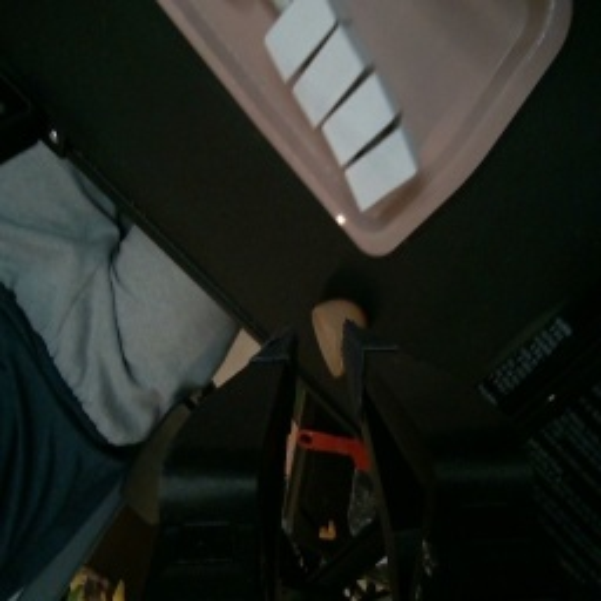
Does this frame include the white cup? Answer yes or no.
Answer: no
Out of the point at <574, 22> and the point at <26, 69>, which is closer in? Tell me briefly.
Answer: the point at <574, 22>
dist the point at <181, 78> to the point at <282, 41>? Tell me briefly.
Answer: Around 101 millimeters.
